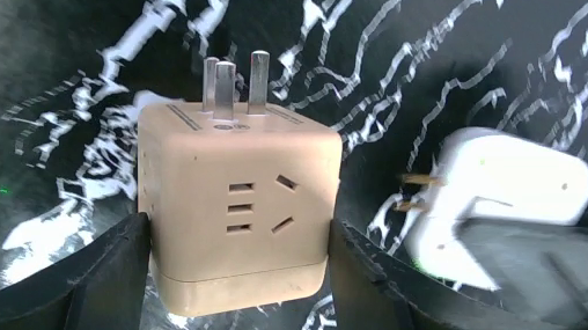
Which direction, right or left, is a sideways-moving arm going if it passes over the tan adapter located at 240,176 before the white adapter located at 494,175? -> Right.
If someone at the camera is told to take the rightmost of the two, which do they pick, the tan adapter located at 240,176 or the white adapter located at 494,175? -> The white adapter.
